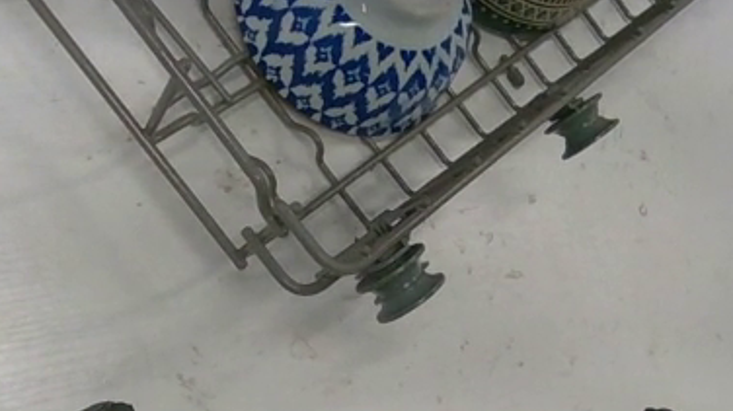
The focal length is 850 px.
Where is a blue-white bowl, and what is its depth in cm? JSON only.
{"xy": [353, 2], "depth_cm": 34.7}
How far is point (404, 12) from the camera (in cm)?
35.4
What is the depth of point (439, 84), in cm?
38.6
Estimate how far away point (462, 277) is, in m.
0.419
